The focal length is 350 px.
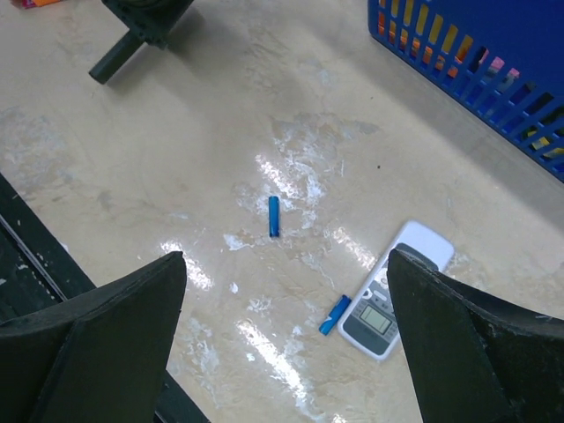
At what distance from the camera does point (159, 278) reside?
118 millimetres

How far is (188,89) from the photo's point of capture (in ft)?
1.339

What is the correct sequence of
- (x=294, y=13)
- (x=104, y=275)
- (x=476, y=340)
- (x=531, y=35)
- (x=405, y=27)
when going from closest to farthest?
(x=476, y=340) → (x=531, y=35) → (x=405, y=27) → (x=104, y=275) → (x=294, y=13)

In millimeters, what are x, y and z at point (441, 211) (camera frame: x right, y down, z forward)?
(154, -5, 351)

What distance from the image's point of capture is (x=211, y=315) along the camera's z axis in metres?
0.356

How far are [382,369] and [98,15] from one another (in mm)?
539

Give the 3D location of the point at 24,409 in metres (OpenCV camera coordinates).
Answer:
(-0.048, 0.035, 0.062)

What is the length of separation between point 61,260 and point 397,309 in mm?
390

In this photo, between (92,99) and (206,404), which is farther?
(92,99)

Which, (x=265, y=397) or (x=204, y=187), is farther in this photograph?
(x=204, y=187)

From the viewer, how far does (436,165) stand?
1.181 feet

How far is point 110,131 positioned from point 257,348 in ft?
0.988

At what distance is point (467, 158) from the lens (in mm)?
358

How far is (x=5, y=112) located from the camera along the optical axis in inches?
16.90

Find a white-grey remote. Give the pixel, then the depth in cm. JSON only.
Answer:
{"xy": [374, 318], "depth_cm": 32.3}

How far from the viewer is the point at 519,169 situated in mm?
350

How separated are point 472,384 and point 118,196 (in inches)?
15.61

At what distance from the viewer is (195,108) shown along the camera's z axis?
402 millimetres
